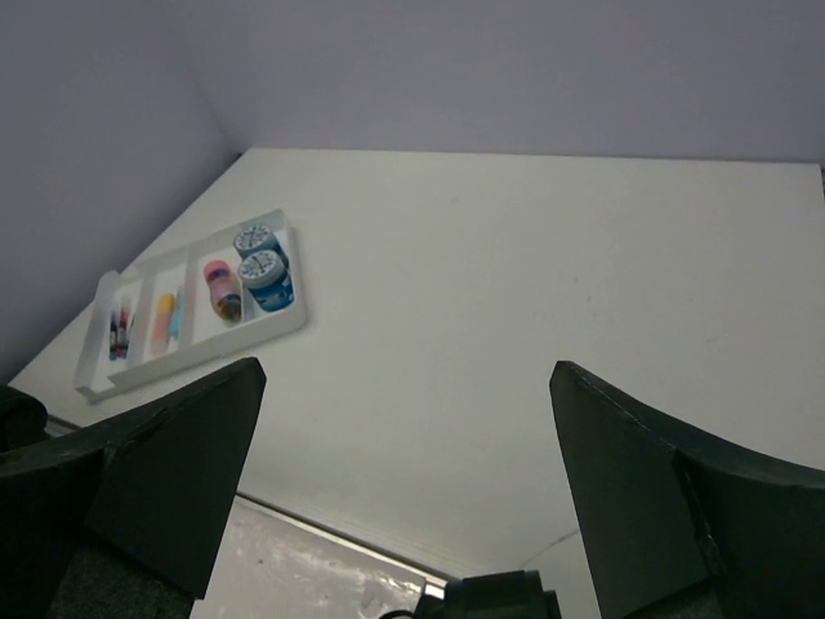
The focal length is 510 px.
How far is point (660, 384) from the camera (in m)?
0.553
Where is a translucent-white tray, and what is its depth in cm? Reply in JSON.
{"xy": [208, 338], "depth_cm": 70.6}
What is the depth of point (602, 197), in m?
0.784
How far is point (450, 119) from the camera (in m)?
0.923
